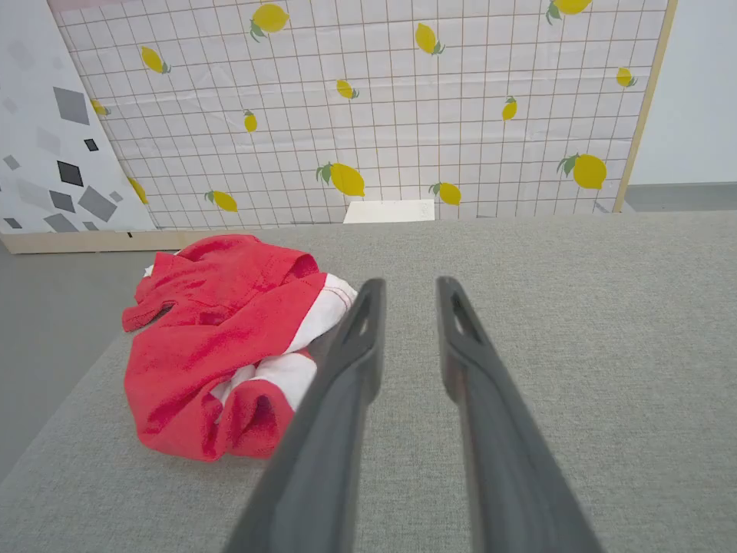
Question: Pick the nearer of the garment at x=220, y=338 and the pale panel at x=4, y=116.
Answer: The garment.

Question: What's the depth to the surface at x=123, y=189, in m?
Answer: About 1.061 metres.

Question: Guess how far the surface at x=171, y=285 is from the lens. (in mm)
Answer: About 374 millimetres.

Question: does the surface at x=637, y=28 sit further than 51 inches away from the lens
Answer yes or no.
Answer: No.

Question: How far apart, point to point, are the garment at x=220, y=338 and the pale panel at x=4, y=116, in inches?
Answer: About 45.7 inches.

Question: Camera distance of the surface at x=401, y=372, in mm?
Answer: About 281 millimetres.

